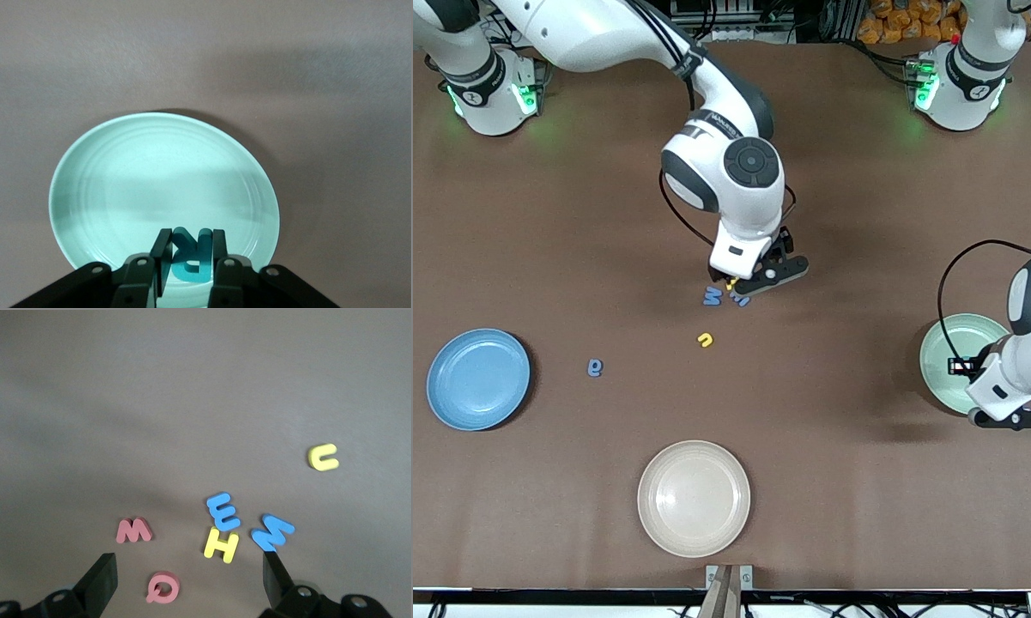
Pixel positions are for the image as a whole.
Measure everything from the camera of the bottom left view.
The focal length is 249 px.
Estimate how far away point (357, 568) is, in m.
0.259
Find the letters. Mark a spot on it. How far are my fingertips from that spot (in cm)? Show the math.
Where the fingertips would meet: at (190, 555), depth ≈ 16.4 cm
Letters: at (222, 528), depth ≈ 24.9 cm
Forward = object depth − fingertip depth = 24.9 − 16.4 = 8.5 cm
Right of the fingertips ≈ 2.6 cm
Down from the fingertips ≈ 0.4 cm
Straight-line distance = √(forward² + right² + down²) = √(8.5² + 2.6² + 0.4²) = 8.9 cm
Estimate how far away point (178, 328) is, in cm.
23.3
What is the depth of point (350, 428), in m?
0.241
